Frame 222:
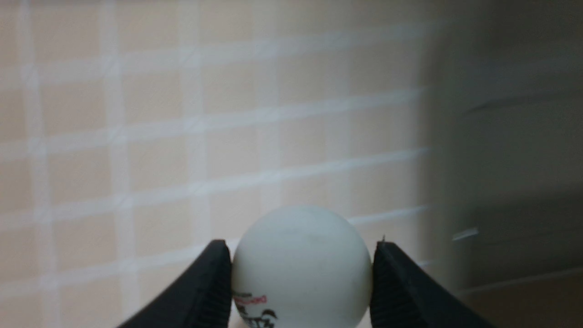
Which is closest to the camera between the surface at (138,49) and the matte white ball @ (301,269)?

the matte white ball @ (301,269)

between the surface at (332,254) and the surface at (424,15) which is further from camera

the surface at (424,15)

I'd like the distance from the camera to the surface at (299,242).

10.6 cm

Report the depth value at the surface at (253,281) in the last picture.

10.5 cm

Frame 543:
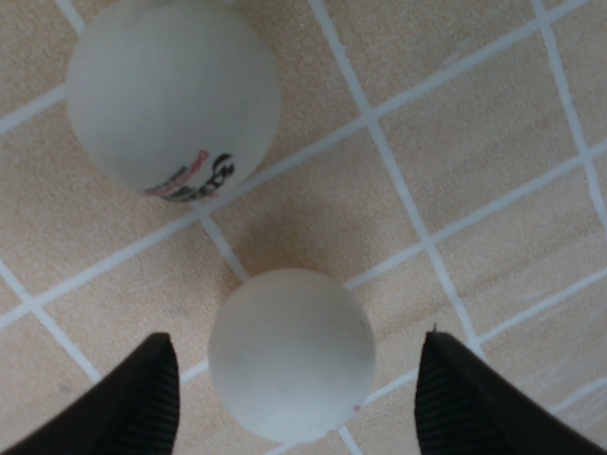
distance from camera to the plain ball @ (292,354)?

11.9 cm

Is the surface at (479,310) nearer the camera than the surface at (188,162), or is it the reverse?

the surface at (188,162)

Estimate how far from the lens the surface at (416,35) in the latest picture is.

13.7 cm

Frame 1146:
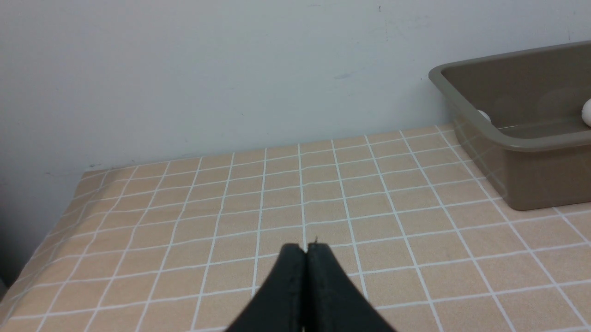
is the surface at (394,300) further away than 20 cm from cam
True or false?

true

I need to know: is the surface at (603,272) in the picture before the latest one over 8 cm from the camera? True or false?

true

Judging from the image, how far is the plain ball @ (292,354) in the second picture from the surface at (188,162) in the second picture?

4.7 cm

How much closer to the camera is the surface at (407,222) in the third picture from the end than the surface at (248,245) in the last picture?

12.0 cm

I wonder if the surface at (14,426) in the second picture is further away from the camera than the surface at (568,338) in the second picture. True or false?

false

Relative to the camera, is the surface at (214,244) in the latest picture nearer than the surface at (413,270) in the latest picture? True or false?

false

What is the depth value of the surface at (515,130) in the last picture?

54.1 cm

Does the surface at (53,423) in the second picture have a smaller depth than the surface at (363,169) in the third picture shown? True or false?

true

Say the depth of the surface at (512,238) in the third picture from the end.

31.3 cm

